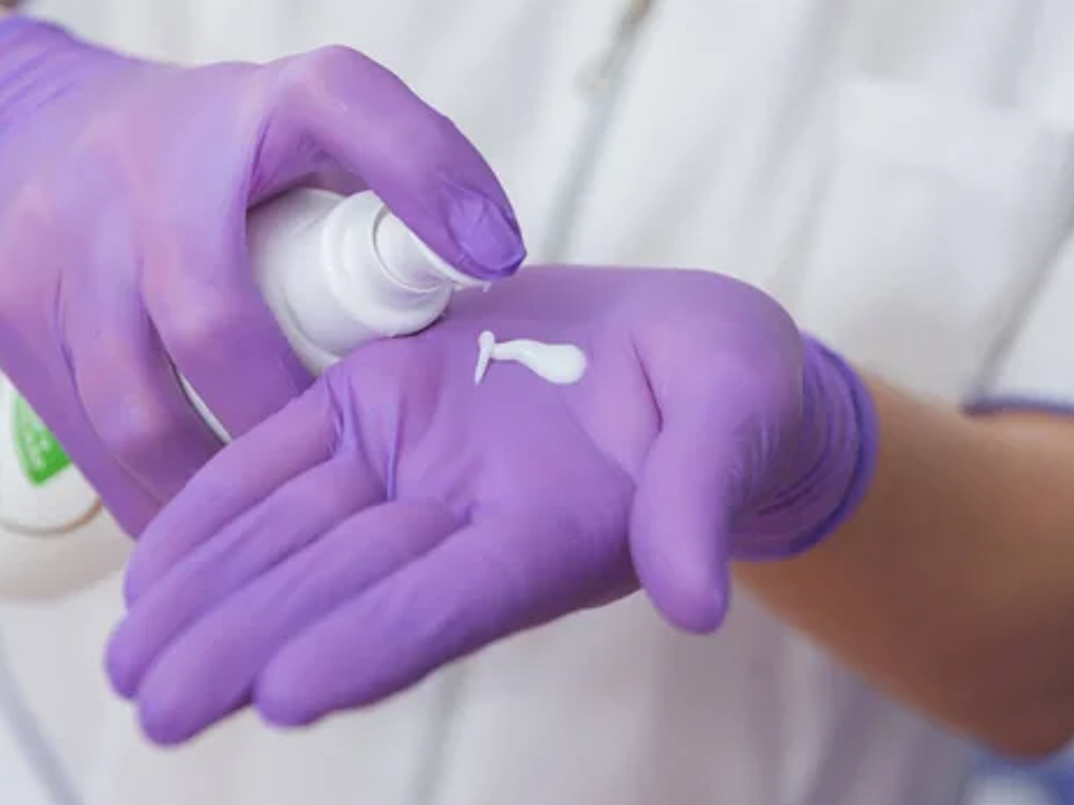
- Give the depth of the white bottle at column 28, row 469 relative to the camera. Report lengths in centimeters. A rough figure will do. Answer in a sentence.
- The estimated depth of the white bottle at column 28, row 469 from the camera is 61 centimeters.
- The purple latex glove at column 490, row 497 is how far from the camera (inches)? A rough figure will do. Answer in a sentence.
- Measured from the camera, the purple latex glove at column 490, row 497 is 19 inches away.
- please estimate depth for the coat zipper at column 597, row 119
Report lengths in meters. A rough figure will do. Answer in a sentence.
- Seen from the camera, the coat zipper at column 597, row 119 lies at a depth of 0.62 meters.
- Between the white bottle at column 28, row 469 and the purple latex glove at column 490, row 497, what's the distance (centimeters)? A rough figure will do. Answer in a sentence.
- The segment joining the white bottle at column 28, row 469 and the purple latex glove at column 490, row 497 has a length of 19 centimeters.
